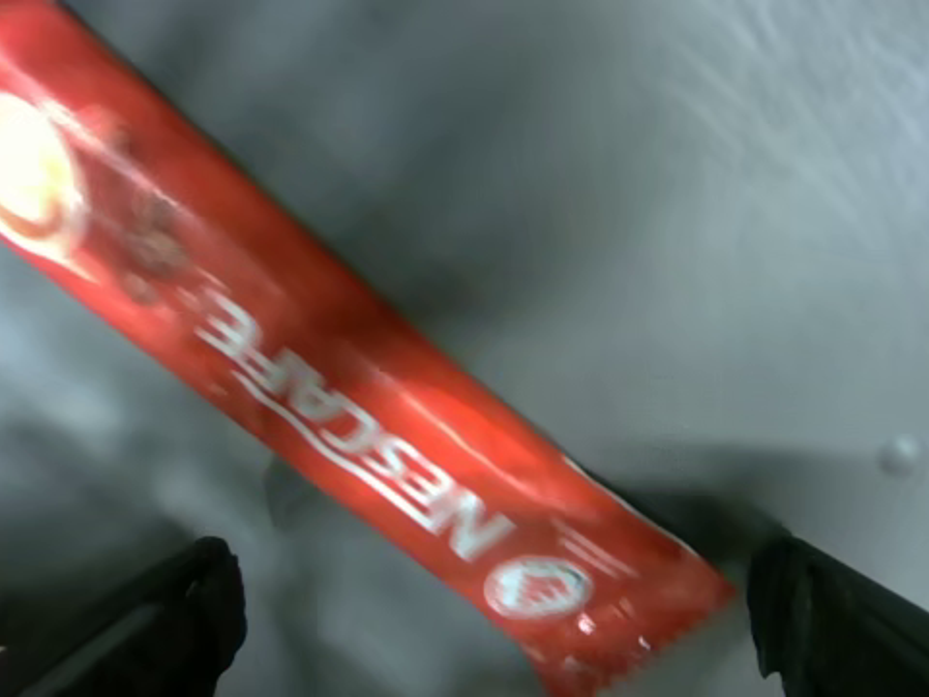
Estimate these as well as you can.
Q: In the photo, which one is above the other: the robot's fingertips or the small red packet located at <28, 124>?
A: the small red packet located at <28, 124>
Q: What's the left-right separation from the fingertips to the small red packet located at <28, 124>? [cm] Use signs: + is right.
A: -5.6
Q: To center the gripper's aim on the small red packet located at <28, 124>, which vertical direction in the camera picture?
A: up
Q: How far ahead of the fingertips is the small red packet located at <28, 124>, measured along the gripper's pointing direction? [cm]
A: 0.8
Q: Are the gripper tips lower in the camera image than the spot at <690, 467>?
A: yes
